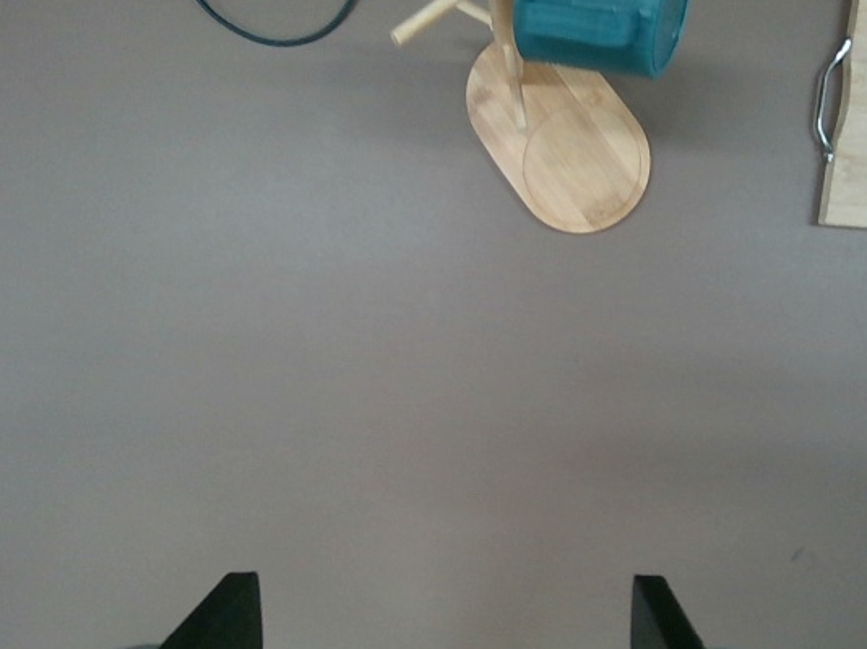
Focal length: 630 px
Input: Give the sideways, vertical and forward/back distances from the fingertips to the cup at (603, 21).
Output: 83 millimetres right, then 262 millimetres up, then 251 millimetres forward.
